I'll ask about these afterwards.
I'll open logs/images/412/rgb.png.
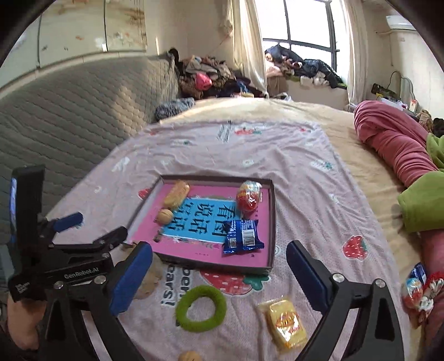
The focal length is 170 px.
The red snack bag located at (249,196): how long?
About 73mm

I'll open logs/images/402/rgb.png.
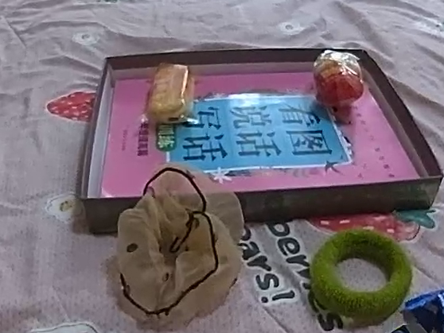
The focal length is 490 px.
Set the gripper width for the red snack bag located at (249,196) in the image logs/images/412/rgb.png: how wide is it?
About 50mm

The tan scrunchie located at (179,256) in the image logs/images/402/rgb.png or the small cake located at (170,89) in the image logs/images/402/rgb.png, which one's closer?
The tan scrunchie

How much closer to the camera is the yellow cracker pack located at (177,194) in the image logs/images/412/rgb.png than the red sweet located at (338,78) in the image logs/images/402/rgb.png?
69mm

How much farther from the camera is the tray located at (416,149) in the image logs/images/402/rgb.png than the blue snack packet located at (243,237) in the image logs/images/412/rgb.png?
136mm

